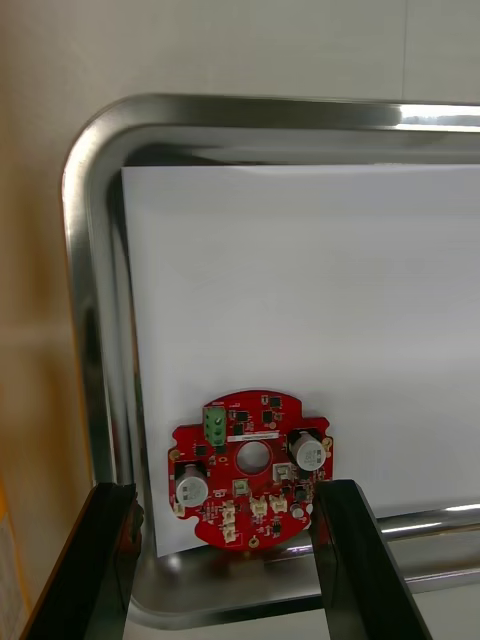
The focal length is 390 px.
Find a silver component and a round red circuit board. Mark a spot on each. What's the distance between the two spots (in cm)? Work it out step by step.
Silver component: at (192, 487), depth ≈ 19.2 cm
Round red circuit board: at (269, 496), depth ≈ 21.5 cm
Offset in the image plane ≈ 4.3 cm
Depth offset = 21.5 - 19.2 = 2.3 cm
Straight-line distance = √(offset in the image plane² + depth offset²) = √(4.3² + 2.3²) = 4.9 cm
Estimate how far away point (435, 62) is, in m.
0.19
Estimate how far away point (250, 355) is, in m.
0.20
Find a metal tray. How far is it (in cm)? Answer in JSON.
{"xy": [94, 214], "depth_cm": 15.8}
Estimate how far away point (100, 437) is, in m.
0.17
